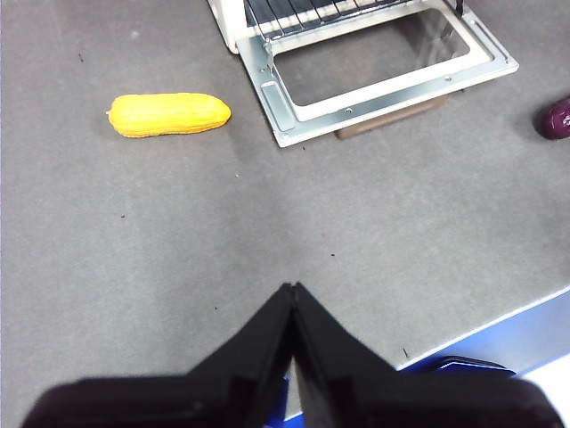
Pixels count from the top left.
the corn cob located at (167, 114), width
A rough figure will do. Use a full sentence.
The true width of the corn cob located at (167, 114) is 5 cm.
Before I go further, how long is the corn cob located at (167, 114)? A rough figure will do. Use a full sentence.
Lengthwise, the corn cob located at (167, 114) comes in at around 14 cm.
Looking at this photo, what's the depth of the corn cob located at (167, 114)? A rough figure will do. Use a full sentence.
The corn cob located at (167, 114) sits 46 cm from the camera.
